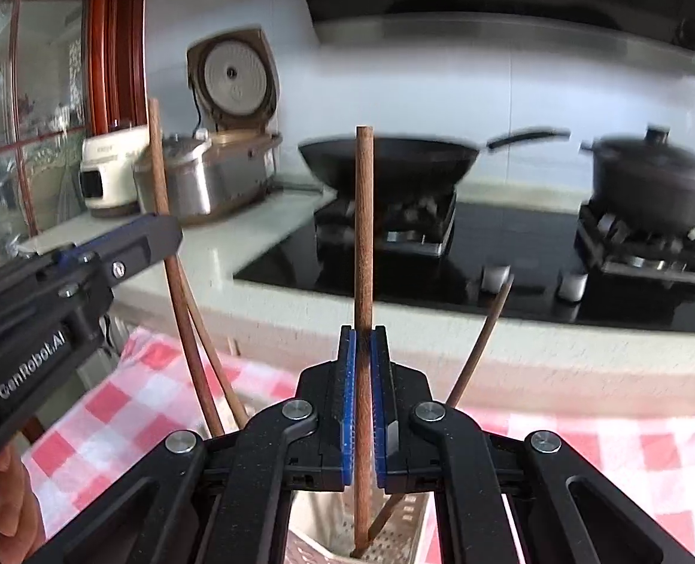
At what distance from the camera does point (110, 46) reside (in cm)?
91.5

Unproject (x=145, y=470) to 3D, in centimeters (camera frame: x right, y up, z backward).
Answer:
(-4.1, -3.9, -5.9)

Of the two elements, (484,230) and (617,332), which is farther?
(484,230)

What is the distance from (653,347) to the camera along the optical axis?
30.8cm

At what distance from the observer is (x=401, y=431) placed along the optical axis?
0.078 m

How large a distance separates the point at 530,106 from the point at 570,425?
2.273 feet

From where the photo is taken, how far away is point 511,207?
2.439ft

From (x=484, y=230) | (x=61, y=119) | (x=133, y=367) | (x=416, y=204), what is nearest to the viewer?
(x=133, y=367)

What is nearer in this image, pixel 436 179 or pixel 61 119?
pixel 436 179

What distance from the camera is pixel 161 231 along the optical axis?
5.56 inches

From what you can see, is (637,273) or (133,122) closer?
(637,273)

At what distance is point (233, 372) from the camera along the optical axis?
479 mm

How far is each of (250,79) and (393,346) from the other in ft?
2.526

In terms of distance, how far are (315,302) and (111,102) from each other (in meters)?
1.183

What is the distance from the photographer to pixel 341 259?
54.8 centimetres

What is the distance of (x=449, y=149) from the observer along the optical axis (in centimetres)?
64.9

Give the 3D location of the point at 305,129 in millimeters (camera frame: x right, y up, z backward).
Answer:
(-115, 406, -926)

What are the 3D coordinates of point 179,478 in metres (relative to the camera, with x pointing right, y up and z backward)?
(-0.033, -0.039, -0.060)

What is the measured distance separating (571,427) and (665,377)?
12.4 centimetres

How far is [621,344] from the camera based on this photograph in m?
0.325

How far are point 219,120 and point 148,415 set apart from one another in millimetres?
808

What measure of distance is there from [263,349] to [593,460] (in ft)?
1.390

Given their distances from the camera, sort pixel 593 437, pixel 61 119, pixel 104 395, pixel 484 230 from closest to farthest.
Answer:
pixel 593 437 → pixel 104 395 → pixel 484 230 → pixel 61 119
